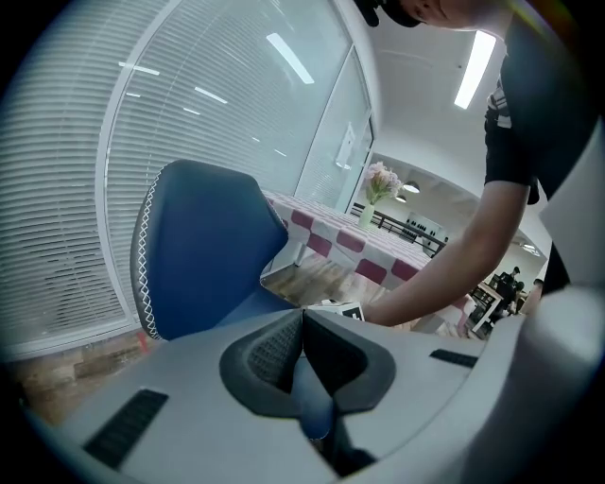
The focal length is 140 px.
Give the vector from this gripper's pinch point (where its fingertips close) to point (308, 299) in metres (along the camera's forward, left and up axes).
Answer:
(1.135, -0.040, -0.487)

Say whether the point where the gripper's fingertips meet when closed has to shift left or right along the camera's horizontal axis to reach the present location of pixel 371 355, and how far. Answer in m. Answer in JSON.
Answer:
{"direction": "right", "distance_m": 0.020}

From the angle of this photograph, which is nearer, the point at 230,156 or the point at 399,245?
the point at 230,156

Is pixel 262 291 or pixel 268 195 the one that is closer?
pixel 262 291

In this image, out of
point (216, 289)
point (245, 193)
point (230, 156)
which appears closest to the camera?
point (216, 289)

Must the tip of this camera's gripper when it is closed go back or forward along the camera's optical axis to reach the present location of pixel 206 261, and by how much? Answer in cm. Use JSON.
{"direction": "forward", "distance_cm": 13.5}

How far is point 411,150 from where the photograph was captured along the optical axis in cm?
227.3

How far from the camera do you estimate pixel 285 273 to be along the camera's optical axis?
4.892 ft

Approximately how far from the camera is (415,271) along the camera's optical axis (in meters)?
0.33

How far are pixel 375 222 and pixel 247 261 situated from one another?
136.86 inches

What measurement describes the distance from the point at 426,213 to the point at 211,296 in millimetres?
4990

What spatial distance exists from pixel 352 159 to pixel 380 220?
1.65 meters

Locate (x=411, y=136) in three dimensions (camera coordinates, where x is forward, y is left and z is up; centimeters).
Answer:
(219.8, -231.8, 222.9)

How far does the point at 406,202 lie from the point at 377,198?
4.32m

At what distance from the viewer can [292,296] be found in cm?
120.8

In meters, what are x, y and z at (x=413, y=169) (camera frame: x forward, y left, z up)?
(2.499, -2.443, 1.573)

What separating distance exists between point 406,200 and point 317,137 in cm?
402.3

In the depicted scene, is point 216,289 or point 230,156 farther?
point 230,156

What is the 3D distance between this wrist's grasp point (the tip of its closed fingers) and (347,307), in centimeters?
10.2

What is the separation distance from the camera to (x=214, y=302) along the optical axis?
29.5cm

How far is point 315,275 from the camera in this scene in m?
1.67

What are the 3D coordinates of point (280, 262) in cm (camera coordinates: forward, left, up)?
(144.3, 23.9, -22.7)

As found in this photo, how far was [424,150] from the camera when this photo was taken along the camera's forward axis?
6.989ft

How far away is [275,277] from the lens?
4.506 feet

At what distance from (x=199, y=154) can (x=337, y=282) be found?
1.75 m

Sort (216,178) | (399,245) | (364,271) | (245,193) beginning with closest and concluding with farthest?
(216,178), (245,193), (364,271), (399,245)

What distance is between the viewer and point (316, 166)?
119.4cm
